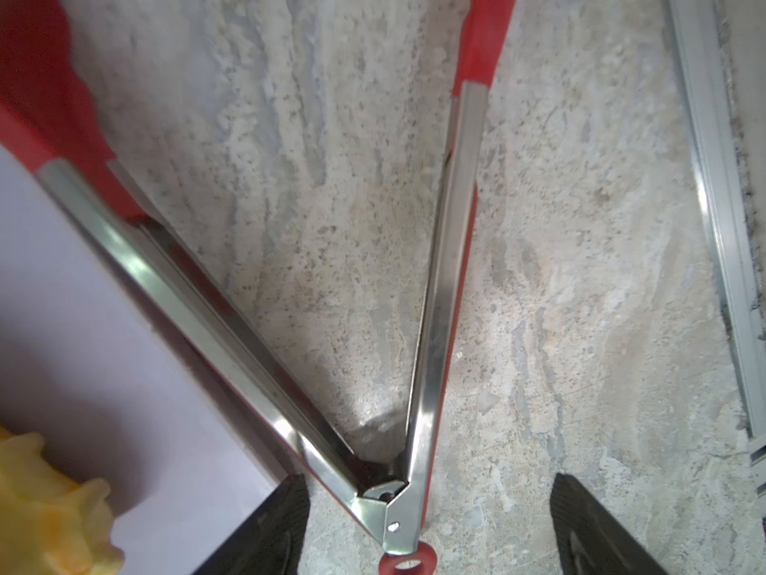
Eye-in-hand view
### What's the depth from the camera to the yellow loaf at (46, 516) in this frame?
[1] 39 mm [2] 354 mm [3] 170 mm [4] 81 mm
4

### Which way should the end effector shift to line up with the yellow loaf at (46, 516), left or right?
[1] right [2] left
2

